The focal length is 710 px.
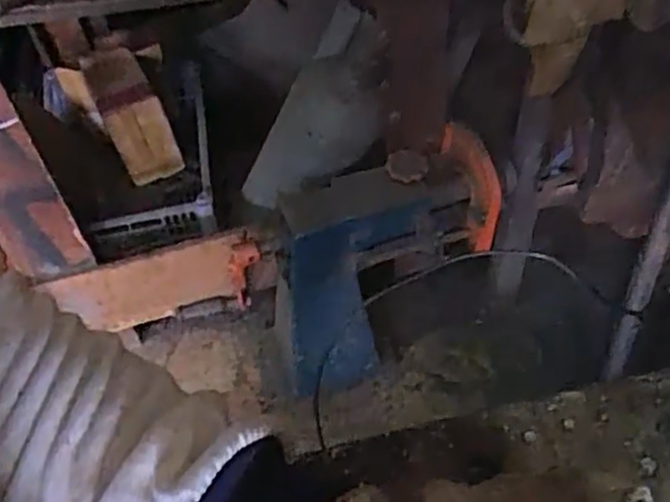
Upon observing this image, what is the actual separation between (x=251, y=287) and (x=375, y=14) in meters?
0.562

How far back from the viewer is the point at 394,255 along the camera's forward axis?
117.3 cm

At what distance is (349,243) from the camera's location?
1166 millimetres

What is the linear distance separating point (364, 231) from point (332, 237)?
5.3 cm

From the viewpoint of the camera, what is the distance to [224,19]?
160.1 cm

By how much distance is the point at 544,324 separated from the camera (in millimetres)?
1397

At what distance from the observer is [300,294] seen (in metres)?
1.269

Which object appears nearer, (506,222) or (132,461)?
(132,461)

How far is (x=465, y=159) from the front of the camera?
1.201m

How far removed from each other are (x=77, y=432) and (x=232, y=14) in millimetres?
1454

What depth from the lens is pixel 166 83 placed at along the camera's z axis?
1555 millimetres

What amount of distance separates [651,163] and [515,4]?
1.255 ft

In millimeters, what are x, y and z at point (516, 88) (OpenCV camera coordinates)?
(331, -297, 1278)

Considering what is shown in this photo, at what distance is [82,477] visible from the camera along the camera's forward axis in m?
0.248

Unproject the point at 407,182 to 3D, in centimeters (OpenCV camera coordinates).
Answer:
(11.6, -10.9, 112.5)

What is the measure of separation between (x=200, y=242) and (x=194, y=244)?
1.4 cm

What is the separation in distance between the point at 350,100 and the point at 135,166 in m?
0.531

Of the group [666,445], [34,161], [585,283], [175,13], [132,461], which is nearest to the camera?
[132,461]

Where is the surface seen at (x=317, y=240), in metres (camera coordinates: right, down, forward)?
(-0.027, -0.018, 1.168)

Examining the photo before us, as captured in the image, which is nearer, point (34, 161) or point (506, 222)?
point (34, 161)

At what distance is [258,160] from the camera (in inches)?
50.50

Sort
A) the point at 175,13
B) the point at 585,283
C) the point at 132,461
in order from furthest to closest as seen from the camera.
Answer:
the point at 175,13
the point at 585,283
the point at 132,461

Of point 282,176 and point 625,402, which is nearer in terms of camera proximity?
point 625,402
